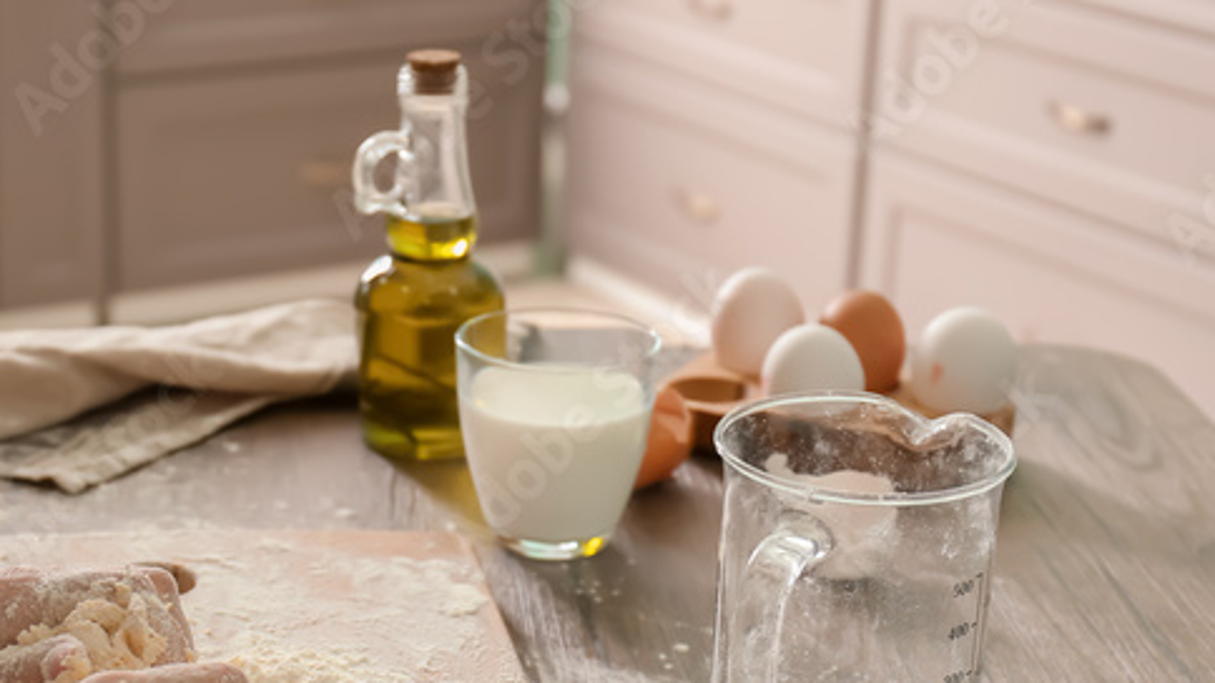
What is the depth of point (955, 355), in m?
1.297
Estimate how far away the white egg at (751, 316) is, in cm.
134.3
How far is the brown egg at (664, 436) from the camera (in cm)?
125.1
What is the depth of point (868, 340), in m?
1.340
